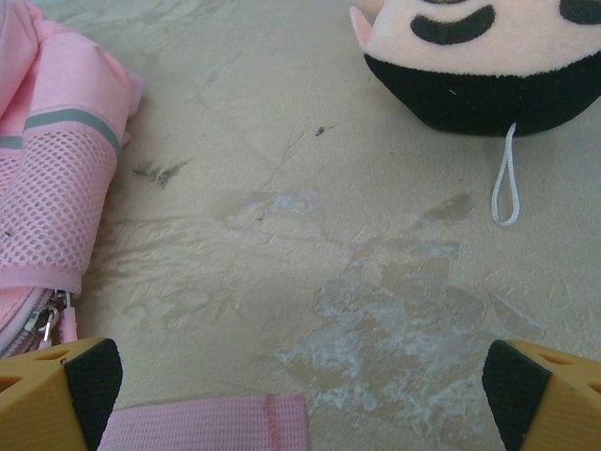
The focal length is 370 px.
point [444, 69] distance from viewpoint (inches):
6.0
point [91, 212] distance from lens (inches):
6.5
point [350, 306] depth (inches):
6.0
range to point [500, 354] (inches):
3.4
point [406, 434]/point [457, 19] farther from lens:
point [457, 19]
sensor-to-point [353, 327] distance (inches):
5.8
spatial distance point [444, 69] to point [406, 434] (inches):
5.6
